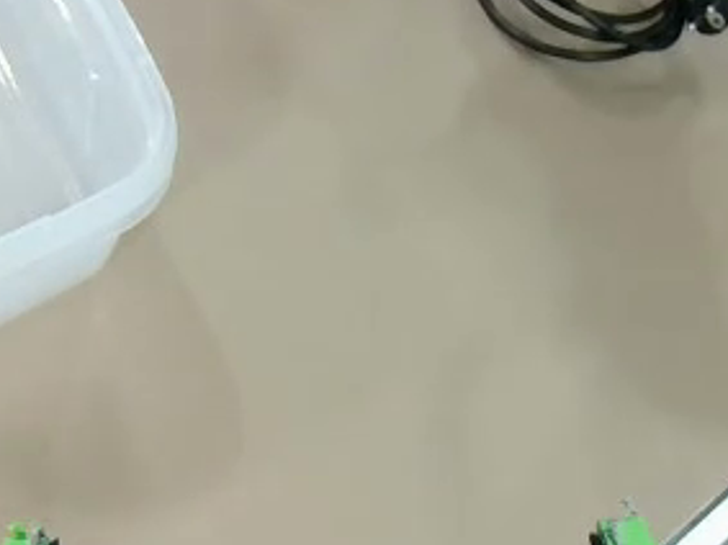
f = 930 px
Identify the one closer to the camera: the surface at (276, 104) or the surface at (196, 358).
surface at (196, 358)
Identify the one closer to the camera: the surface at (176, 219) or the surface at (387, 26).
surface at (176, 219)
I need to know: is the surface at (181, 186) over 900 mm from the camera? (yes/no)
no
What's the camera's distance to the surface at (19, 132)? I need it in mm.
438
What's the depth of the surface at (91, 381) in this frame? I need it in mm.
406
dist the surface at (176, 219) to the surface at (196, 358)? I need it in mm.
71
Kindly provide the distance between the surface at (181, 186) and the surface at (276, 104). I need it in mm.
74
